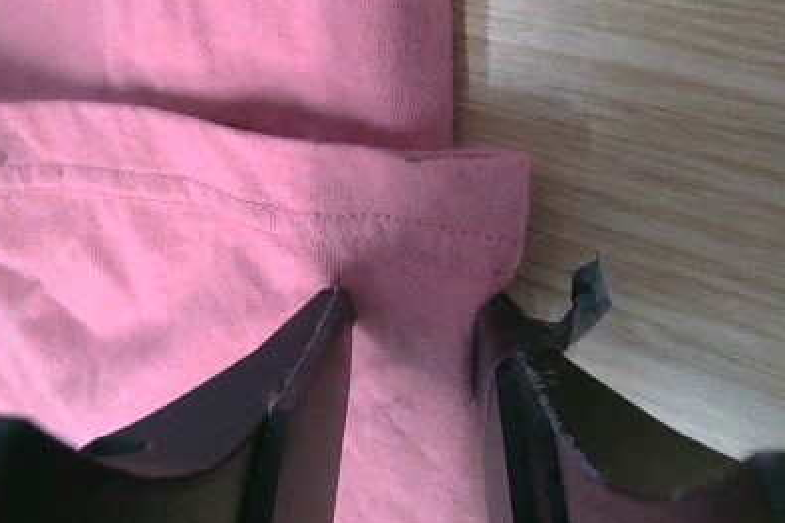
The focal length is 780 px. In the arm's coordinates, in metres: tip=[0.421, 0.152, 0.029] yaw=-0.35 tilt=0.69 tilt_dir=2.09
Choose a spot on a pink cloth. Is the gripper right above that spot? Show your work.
Pink cloth: at (118, 76)
Spot straight below the gripper: (409, 307)
Offset right in the picture ≈ -0.078 m
Offset up in the picture ≈ 0.033 m
Picture right, in the arm's axes = (cos(yaw), sin(yaw)) = (cos(-0.35), sin(-0.35)) = (0.939, -0.343)
Picture up, in the arm's axes = (-sin(yaw), cos(yaw)) = (0.343, 0.939)
Move = offset right * picture right + offset up * picture up = -0.078 * (0.939, -0.343) + 0.033 * (0.343, 0.939) = (-0.062, 0.058) m
Target = tip + move = (0.421, 0.152) + (-0.062, 0.058) = (0.359, 0.210) m
Distance to move = sqrt((-0.062)^2 + 0.058^2) = 0.085 m
Lined up (within 0.02 m)? 0.085 >= 0.02, so no
